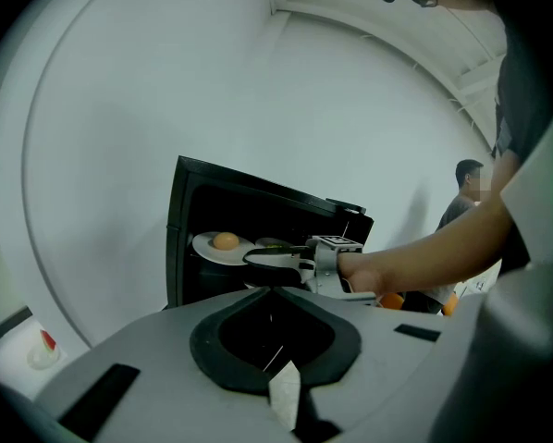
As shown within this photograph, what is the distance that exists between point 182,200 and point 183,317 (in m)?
0.178

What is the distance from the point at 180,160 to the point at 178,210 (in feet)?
0.248

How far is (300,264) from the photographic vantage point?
199 mm

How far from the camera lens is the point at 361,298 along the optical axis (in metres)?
0.122

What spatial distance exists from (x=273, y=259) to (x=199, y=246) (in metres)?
0.163

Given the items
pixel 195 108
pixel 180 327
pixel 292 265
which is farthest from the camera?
pixel 195 108

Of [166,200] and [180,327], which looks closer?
[180,327]

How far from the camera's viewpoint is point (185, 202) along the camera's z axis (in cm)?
18.8

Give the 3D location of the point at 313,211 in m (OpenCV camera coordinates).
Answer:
(0.077, -0.021, 0.288)

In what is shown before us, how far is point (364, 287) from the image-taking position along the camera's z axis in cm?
14.6

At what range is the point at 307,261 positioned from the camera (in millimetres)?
196

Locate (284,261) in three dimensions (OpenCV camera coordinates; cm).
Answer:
(1.2, 5.9, 20.4)

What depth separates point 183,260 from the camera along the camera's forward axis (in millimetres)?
214

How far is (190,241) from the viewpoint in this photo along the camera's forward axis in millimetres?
242

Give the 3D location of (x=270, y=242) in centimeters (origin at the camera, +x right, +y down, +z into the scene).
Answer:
(-1.7, 6.1, 39.5)

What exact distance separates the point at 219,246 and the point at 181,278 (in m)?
0.101

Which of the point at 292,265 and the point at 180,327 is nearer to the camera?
the point at 180,327

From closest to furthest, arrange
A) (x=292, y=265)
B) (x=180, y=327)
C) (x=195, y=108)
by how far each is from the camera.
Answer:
(x=180, y=327) < (x=292, y=265) < (x=195, y=108)

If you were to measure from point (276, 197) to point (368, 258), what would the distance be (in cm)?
17.2

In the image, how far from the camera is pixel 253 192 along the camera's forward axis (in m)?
0.225

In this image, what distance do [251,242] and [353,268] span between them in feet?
0.831

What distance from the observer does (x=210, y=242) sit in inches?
11.55
